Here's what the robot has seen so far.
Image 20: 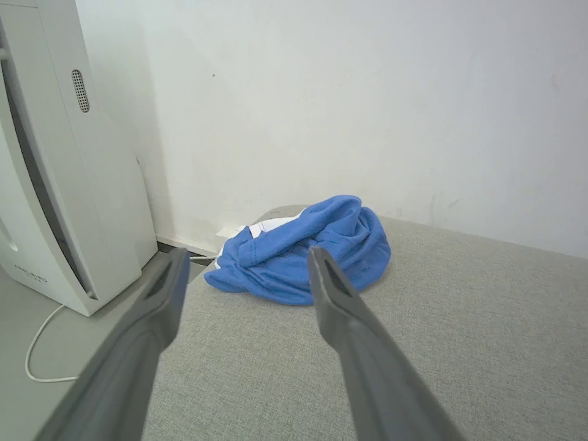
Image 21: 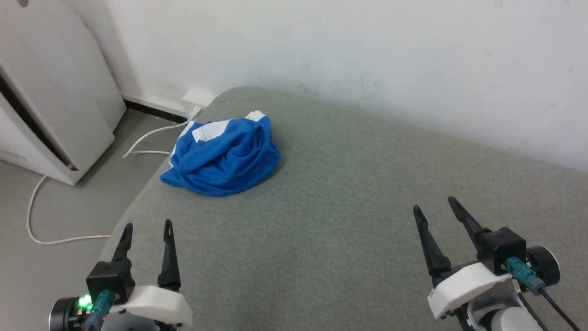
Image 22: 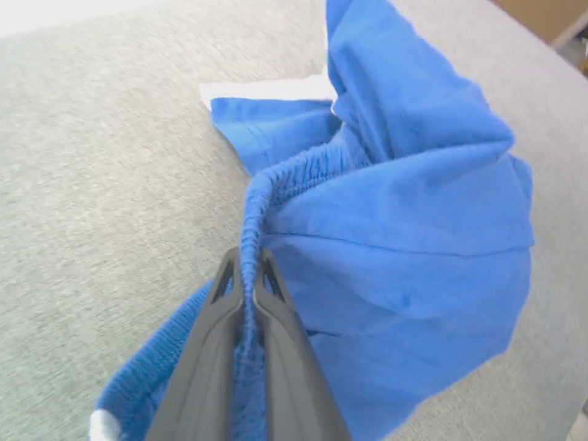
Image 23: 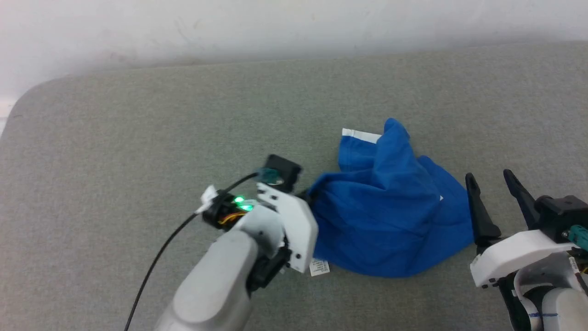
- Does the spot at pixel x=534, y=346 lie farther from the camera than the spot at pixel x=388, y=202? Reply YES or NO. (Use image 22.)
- YES
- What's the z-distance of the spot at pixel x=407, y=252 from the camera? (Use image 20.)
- 42.6 centimeters
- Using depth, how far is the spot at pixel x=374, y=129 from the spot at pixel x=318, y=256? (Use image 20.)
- 58.0 centimeters
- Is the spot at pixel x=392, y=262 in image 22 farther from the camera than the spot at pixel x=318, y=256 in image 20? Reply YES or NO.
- YES
